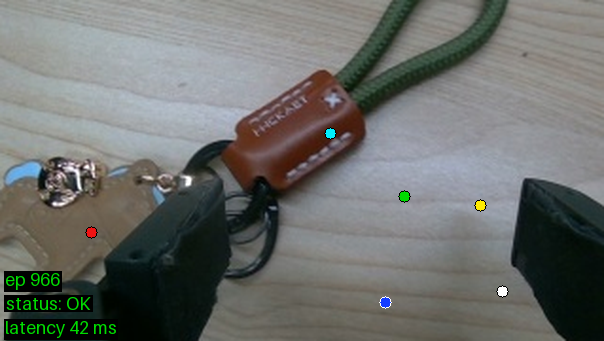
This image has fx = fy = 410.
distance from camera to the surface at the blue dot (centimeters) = 11.7
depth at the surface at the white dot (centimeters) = 11.3
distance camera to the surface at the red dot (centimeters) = 12.5
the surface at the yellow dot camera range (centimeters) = 11.8
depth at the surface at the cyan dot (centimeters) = 11.5
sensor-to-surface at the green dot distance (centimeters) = 12.1
